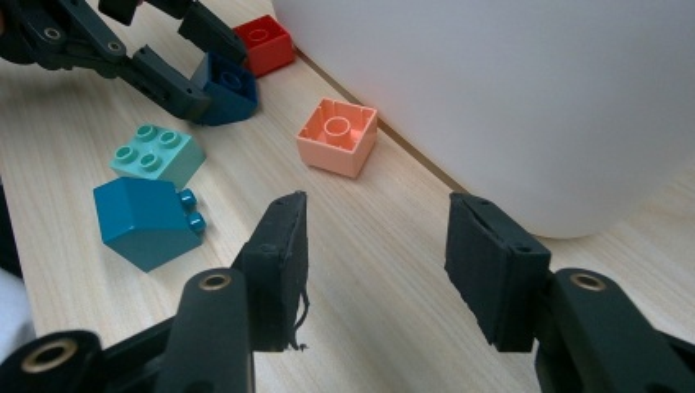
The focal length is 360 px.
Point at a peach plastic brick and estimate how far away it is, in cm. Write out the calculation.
Position in the image: (336, 138)
Edges: (303, 126), (373, 146)
Apparent span = √((373 - 303)² + (146 - 126)²) = 73 px
Real span ≈ 3.7 cm
Depth = focal length × real span / apparent span = 360 × 3.7 / 73 = 18.2 cm
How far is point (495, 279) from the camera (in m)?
0.073
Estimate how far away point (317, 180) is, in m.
0.188
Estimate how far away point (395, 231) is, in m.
0.167
